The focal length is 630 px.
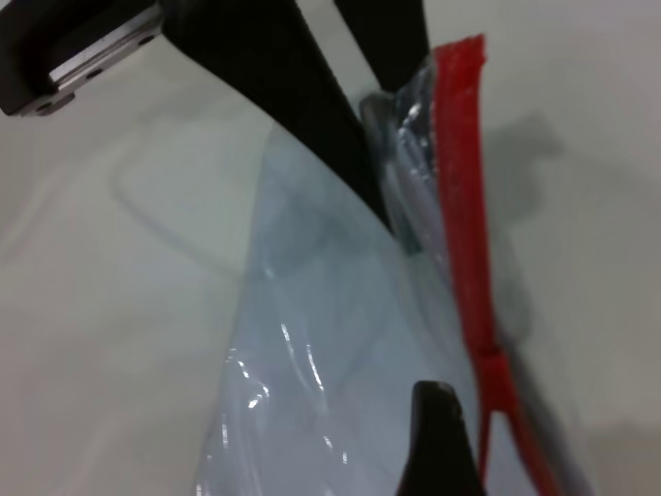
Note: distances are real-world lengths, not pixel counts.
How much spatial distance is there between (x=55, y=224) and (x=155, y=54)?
116mm

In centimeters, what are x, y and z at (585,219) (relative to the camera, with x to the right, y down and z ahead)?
(11.5, -1.5, 28.1)

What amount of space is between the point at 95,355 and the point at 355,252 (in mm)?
145

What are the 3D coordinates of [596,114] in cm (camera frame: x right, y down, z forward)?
(12.6, -6.5, 29.5)

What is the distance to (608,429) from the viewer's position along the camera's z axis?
25.5 centimetres

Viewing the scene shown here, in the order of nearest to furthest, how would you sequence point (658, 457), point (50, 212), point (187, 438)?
point (658, 457) → point (187, 438) → point (50, 212)

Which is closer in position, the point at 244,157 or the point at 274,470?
the point at 274,470

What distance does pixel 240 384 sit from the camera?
0.988 ft

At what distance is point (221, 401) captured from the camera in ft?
0.99

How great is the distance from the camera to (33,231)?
1.182ft

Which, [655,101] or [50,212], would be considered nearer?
[655,101]

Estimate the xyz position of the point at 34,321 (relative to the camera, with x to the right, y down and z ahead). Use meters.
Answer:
(-0.157, 0.037, 0.342)

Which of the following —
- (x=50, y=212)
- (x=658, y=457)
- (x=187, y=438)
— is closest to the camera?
(x=658, y=457)

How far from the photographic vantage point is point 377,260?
11.75 inches

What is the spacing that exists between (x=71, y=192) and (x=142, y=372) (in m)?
0.12

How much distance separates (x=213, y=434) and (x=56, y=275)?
0.13 m

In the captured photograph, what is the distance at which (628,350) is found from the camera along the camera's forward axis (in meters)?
0.26

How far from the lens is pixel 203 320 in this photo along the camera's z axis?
0.32 meters

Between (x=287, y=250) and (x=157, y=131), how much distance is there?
4.35 inches

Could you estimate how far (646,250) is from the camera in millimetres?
271

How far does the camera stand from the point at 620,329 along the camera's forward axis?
0.866ft

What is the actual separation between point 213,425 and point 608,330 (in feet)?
0.60

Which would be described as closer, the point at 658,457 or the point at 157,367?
the point at 658,457
